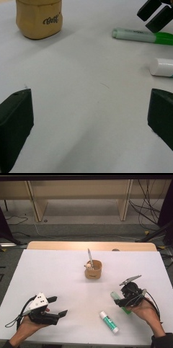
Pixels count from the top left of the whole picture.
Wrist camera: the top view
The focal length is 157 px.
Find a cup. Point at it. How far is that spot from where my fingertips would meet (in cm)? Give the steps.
Where the fingertips would meet: pixel (92, 95), depth ≈ 11.2 cm
Cup: pixel (38, 18), depth ≈ 25.1 cm
Ahead = object depth − fingertip depth = 25.1 − 11.2 = 13.9 cm
Right of the fingertips ≈ -7.4 cm
Down from the fingertips ≈ -11.6 cm
Straight-line distance = √(ahead² + right² + down²) = √(13.9² + (-7.4)² + (-11.6)²) = 19.6 cm
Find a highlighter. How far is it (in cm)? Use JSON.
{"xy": [143, 35], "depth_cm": 29.3}
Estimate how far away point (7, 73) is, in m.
0.215
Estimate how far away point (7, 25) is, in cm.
30.9
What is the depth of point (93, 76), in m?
0.225
